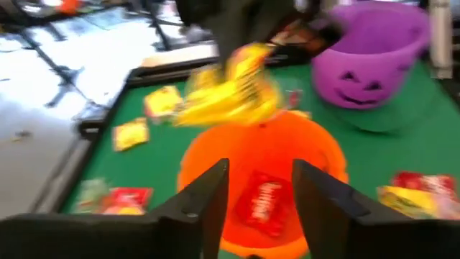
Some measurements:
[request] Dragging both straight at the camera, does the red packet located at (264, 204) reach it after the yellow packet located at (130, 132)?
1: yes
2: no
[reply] 2: no
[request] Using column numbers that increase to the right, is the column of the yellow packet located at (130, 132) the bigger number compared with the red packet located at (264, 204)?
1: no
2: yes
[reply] 1: no
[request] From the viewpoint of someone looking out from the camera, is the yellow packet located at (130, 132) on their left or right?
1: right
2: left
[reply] 2: left
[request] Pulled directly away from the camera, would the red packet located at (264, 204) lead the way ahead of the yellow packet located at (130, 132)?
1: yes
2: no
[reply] 2: no
